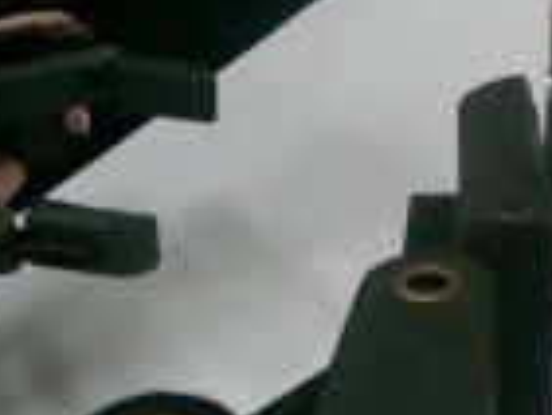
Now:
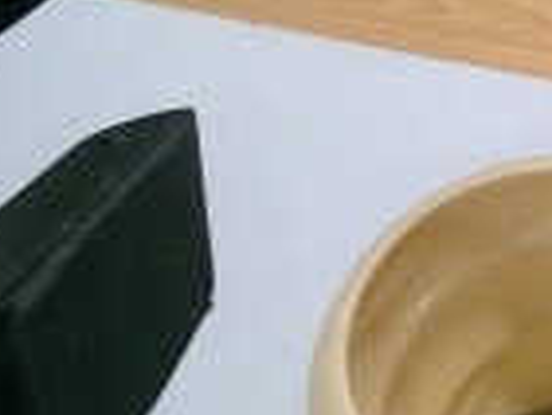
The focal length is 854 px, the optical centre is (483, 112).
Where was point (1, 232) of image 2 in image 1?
on the gripper
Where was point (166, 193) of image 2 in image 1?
on the gripper
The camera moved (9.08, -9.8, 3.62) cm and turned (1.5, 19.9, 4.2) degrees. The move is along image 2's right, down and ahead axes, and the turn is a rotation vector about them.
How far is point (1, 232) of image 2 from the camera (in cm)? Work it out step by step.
In image 1: it moves with the camera, so can't triangulate
Depth ≈ 7.0 cm
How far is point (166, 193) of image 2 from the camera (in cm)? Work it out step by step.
In image 1: it moves with the camera, so can't triangulate
Depth ≈ 8.4 cm
